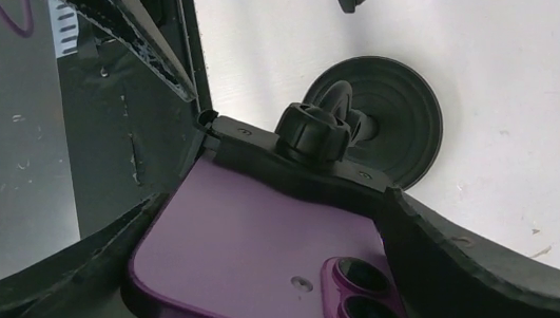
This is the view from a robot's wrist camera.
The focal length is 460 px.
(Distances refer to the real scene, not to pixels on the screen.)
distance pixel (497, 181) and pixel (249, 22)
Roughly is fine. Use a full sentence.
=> The real-world distance between pixel (497, 181) and pixel (249, 22) is approximately 9 inches.
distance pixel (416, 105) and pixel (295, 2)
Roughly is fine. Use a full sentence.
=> The real-world distance between pixel (416, 105) and pixel (295, 2) is approximately 5 inches.
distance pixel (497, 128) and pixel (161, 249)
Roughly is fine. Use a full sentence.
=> The real-world distance between pixel (497, 128) and pixel (161, 249) is approximately 12 inches.
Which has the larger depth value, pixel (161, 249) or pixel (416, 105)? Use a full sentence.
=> Of pixel (161, 249) and pixel (416, 105), the one sitting further away is pixel (416, 105).
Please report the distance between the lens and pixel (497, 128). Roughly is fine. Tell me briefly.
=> Pixel (497, 128) lies at roughly 14 inches from the camera.
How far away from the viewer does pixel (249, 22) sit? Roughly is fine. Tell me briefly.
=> Pixel (249, 22) sits 15 inches from the camera.
